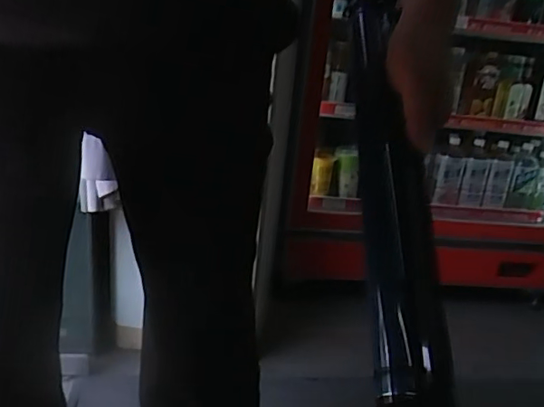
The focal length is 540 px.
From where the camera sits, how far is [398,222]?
0.385 m

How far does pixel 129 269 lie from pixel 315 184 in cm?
62.6

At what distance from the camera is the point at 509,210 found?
5.386ft

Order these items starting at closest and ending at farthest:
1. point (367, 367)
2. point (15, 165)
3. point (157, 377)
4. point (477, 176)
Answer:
1. point (15, 165)
2. point (157, 377)
3. point (367, 367)
4. point (477, 176)

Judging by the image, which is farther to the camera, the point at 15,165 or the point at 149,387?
the point at 149,387

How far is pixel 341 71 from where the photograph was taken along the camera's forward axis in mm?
1593

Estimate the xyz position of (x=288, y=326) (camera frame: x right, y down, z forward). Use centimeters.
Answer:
(4.2, 32.0, 136.3)

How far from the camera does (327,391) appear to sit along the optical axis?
118.5 cm

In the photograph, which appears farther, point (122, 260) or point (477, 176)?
point (477, 176)

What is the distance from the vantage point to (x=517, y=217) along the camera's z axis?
1.645 m

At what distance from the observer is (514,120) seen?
1.591 meters

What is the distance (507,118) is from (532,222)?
12.50 inches

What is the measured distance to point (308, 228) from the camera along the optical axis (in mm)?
1510

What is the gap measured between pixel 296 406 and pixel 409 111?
0.947 m

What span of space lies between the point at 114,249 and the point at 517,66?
4.082 ft

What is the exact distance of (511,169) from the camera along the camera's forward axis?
1.597m

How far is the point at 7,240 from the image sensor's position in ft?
1.309

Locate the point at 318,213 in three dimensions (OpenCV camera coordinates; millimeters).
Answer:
(129, 34, 1518)

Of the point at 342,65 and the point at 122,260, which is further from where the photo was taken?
the point at 342,65

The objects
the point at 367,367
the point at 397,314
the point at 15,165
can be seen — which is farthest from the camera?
the point at 367,367

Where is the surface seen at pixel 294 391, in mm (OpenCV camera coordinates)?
(53, 442, 1228)

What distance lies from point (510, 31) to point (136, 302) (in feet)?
4.094

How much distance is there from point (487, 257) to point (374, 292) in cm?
140.5
